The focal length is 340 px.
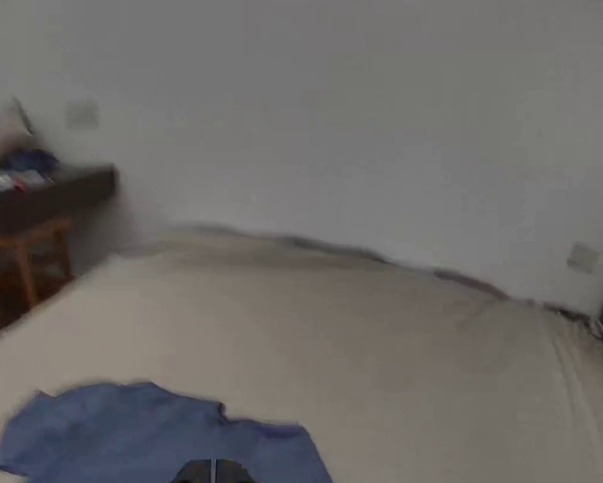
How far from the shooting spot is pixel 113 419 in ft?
1.239

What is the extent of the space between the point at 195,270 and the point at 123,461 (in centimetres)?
62.1

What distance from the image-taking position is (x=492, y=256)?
1214 millimetres

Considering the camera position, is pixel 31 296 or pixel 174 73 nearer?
pixel 31 296

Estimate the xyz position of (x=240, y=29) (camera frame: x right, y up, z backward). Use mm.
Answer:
(-163, 763, -1062)

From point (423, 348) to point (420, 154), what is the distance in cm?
69.4

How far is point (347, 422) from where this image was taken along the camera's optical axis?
1.551ft

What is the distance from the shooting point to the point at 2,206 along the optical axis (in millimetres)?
705

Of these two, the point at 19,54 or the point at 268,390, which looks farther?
the point at 19,54

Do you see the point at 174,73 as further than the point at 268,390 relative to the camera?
Yes

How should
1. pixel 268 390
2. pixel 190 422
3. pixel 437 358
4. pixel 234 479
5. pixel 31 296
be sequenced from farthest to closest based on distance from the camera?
pixel 31 296, pixel 437 358, pixel 268 390, pixel 190 422, pixel 234 479

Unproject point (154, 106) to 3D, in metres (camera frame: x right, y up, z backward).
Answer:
(-0.525, 0.548, -1.168)

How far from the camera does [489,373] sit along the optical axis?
2.203 ft

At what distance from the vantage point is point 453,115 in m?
1.085

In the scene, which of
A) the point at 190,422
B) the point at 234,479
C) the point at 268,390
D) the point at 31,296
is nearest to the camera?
the point at 234,479

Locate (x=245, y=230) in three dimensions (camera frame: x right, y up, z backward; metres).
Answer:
(-0.215, 0.044, -1.292)

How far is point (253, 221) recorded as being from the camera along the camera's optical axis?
4.187 ft

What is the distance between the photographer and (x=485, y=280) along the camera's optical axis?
124.3 centimetres

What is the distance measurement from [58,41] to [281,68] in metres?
0.998

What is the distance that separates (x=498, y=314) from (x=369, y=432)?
2.480 feet

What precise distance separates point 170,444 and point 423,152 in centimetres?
114.0

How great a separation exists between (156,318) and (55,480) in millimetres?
418

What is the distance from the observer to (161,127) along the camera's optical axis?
119.2 centimetres
